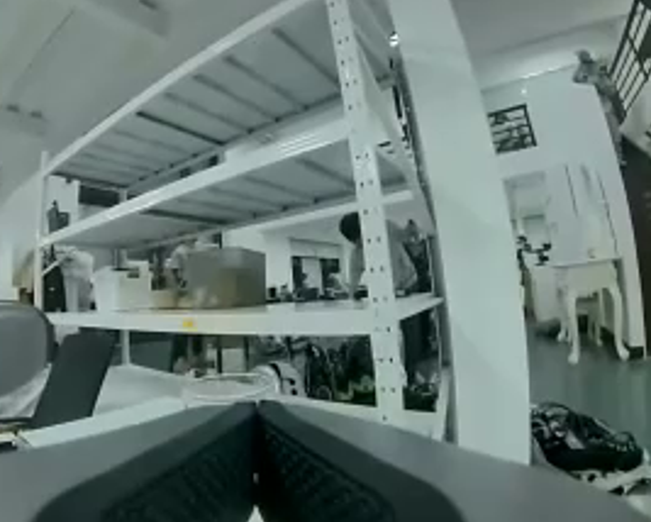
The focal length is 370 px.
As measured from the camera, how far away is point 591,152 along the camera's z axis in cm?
272.2

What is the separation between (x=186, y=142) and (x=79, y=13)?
1.24m

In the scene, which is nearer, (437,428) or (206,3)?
(437,428)

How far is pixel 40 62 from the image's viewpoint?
6.381ft

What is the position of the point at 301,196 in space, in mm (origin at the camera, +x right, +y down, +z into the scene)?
(-89, -242, 1358)

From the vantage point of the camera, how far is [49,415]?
0.95 meters

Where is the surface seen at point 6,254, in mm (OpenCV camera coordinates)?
(-3858, 15, 3489)

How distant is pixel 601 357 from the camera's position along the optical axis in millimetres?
2583

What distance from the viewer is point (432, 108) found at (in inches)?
43.40

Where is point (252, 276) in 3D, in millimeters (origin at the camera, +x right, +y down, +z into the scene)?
(-297, 68, 1479)

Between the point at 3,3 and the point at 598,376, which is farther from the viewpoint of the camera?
the point at 598,376

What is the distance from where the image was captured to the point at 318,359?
224.6 cm

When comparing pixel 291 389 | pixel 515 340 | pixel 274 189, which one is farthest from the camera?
pixel 291 389

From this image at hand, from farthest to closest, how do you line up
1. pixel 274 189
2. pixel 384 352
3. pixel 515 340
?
pixel 274 189, pixel 515 340, pixel 384 352

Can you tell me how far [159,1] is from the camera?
68.60 inches

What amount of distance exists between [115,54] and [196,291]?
2001 millimetres

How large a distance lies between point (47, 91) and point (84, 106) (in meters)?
0.34

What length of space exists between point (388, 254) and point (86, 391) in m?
0.90

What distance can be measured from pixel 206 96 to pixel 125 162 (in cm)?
80.3

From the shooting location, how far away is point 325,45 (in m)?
1.06

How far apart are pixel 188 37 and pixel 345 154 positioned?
159.1 cm

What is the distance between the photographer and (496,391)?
1.01m
